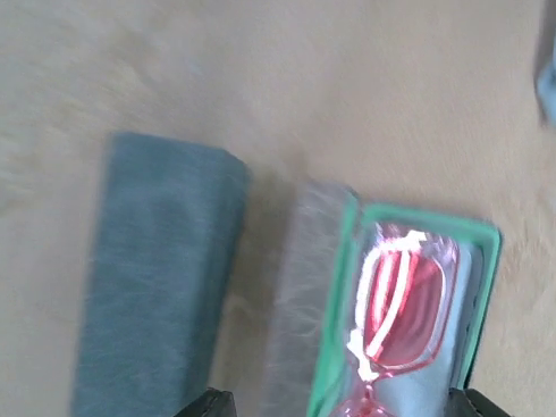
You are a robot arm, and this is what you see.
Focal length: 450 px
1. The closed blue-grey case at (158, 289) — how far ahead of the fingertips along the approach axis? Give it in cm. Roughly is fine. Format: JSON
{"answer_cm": 12}
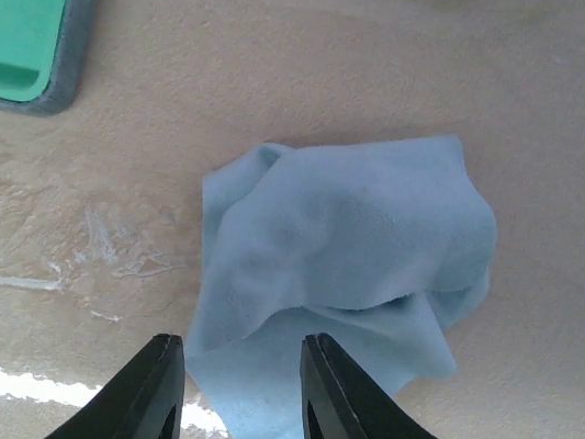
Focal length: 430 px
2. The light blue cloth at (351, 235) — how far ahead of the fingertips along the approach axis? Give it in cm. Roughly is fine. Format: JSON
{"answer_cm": 2}
